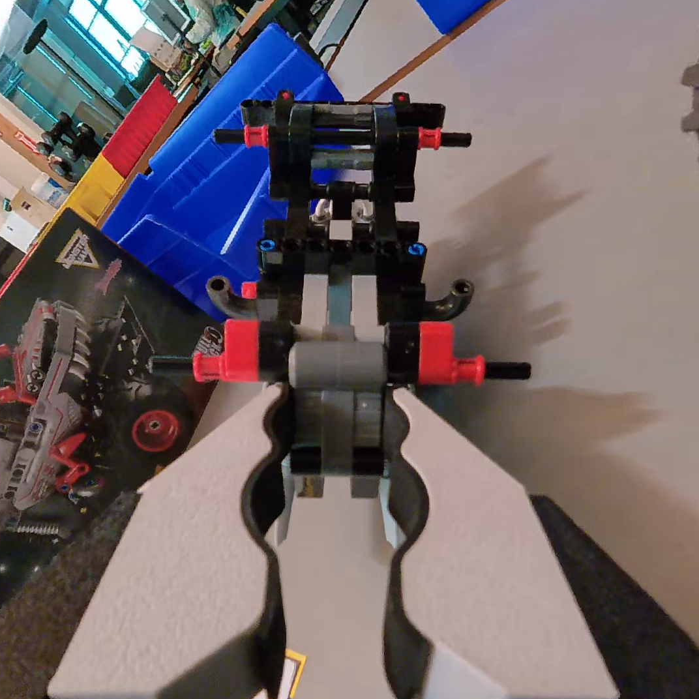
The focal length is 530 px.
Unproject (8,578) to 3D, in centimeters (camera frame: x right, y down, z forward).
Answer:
(-18.8, 12.7, 26.6)

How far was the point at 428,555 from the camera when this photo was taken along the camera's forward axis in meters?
0.078

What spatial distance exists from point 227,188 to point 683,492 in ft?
1.862

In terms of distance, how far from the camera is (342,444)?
12.9 cm

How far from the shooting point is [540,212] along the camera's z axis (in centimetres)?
24.7

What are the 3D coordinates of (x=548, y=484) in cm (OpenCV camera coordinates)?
(6.1, 4.3, 15.8)

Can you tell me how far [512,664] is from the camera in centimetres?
6.1

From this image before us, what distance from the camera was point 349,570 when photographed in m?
0.190

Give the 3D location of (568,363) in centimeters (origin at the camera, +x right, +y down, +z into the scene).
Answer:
(7.5, 0.7, 18.3)

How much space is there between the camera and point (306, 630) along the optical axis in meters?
0.184

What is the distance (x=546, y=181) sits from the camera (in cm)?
26.0

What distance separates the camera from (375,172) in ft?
0.711

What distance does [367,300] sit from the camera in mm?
174
